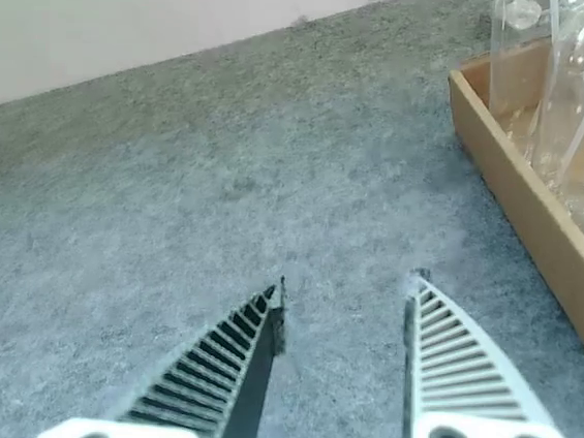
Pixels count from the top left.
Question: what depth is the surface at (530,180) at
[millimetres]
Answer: I'd estimate 186 mm.

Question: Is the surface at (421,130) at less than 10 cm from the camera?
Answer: No

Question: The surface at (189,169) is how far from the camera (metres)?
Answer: 0.327 m.

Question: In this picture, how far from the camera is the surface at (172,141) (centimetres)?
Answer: The camera is 35.6 cm from the surface at (172,141).

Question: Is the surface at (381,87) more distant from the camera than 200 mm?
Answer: Yes

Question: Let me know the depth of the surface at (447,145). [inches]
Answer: Close to 10.7 in.

